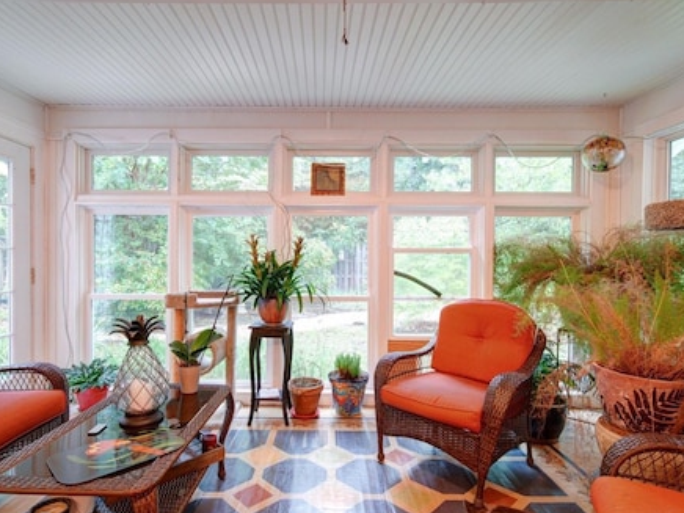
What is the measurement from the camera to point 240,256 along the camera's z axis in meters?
3.21

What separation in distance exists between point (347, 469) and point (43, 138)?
11.1 ft

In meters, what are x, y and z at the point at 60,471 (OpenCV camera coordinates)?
(-0.93, 0.71, 1.17)

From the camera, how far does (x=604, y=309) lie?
1.57 meters

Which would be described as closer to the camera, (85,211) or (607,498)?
(607,498)

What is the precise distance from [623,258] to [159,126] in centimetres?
347

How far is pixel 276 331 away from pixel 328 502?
3.74 ft

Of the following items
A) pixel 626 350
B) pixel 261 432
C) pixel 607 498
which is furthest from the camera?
pixel 261 432

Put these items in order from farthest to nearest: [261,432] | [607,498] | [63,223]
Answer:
[63,223] → [261,432] → [607,498]

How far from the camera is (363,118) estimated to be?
3168mm

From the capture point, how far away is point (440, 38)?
2.20m

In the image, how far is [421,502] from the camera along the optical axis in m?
1.83

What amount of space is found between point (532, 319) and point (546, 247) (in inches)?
39.3

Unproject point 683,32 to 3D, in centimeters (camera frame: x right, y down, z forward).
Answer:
(183, -121, 223)

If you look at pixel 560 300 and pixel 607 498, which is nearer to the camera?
pixel 607 498

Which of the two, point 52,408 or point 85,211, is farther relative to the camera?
point 85,211

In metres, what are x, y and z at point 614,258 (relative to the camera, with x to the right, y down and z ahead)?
(1.70, 0.01, 2.54)

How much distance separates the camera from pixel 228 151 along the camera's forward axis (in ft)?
10.6

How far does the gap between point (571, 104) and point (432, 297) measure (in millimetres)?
1867

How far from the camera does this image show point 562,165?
3353 mm

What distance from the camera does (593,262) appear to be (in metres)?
2.67

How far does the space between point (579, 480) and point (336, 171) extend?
8.37 ft

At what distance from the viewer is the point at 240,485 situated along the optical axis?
1.90 meters
